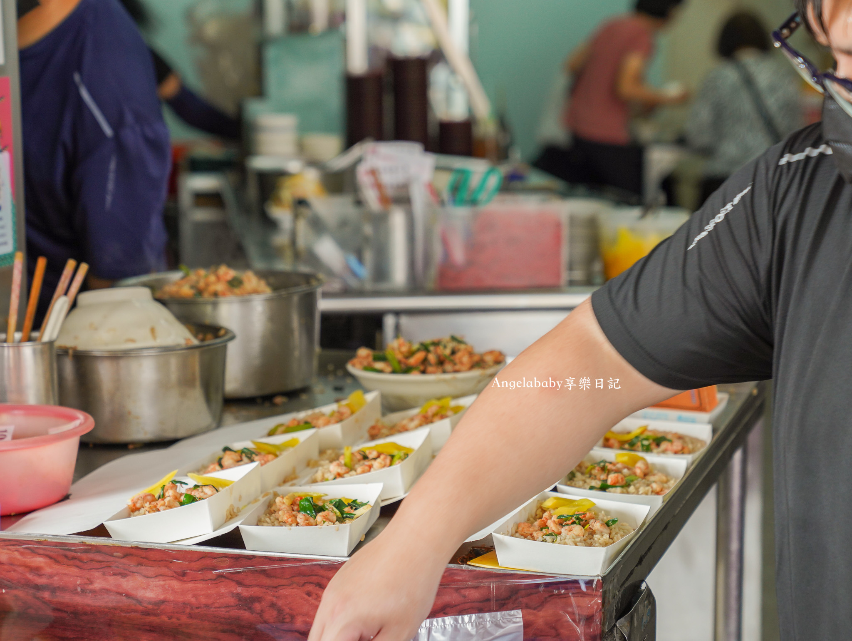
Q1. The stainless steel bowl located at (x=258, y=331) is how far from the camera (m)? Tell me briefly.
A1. Somewhere near 1.99 m.

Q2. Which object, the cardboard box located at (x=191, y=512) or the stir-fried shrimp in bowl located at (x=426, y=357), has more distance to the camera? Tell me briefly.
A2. Probably the stir-fried shrimp in bowl.

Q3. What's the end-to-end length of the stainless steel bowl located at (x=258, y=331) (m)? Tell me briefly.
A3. It comes to about 0.30 m.

